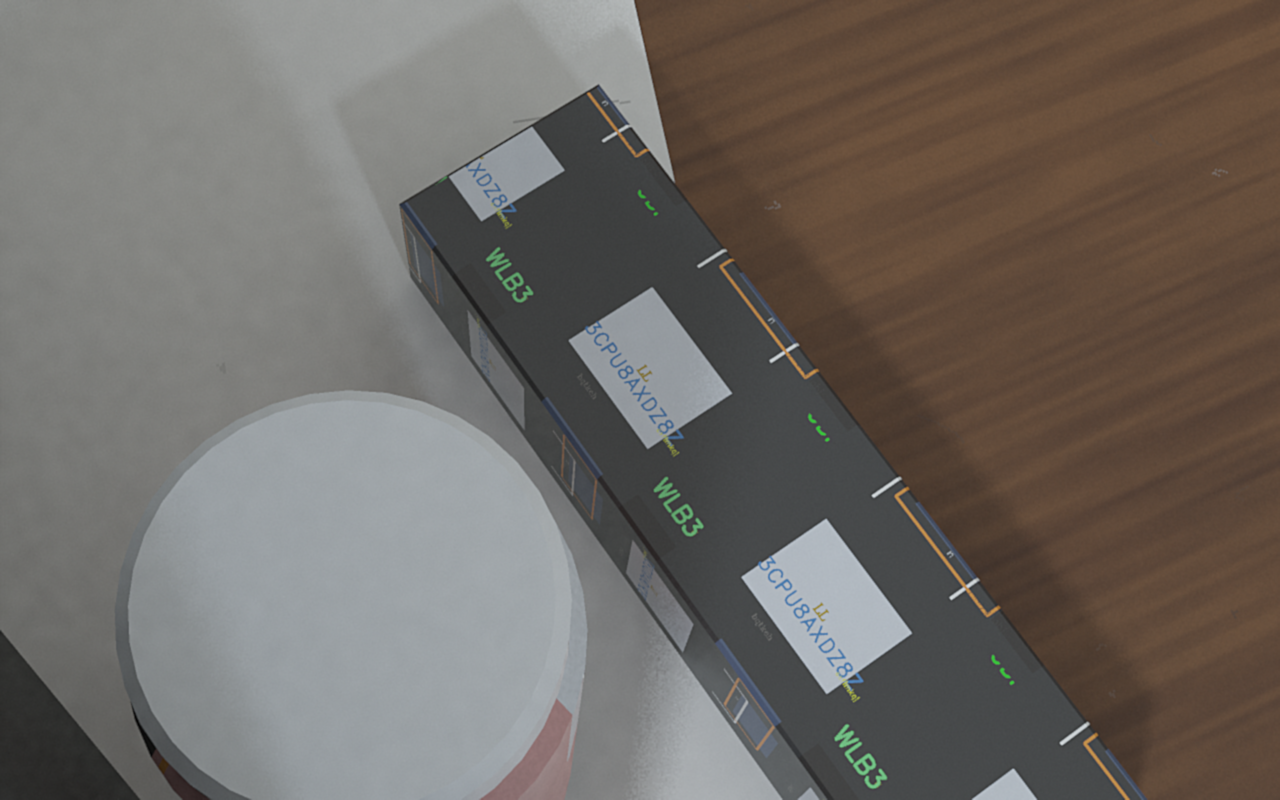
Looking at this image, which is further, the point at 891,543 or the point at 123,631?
the point at 891,543

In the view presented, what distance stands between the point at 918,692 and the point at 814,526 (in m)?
0.033

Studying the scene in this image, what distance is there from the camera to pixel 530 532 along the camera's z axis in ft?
0.775

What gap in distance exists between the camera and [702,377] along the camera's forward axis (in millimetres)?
339

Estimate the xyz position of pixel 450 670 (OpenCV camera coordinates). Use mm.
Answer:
(-23, 33, 230)

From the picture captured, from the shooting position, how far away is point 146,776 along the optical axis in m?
0.347

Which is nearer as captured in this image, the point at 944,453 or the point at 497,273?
the point at 497,273

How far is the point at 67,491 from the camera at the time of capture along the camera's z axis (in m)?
0.363

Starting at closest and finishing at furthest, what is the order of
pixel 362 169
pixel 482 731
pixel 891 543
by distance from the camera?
pixel 482 731 < pixel 891 543 < pixel 362 169

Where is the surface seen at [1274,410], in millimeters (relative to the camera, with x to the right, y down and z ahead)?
(127, 2, 384)

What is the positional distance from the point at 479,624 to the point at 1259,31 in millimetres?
259

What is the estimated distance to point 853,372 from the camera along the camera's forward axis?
1.252 ft

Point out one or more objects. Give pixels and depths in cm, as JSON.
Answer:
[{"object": "jar", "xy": [352, 612], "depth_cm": 23.2}]

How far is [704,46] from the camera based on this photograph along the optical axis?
404mm

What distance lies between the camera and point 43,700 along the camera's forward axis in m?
0.321

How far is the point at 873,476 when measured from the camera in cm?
33.4

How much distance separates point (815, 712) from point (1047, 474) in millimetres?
85

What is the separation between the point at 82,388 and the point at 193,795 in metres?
0.147
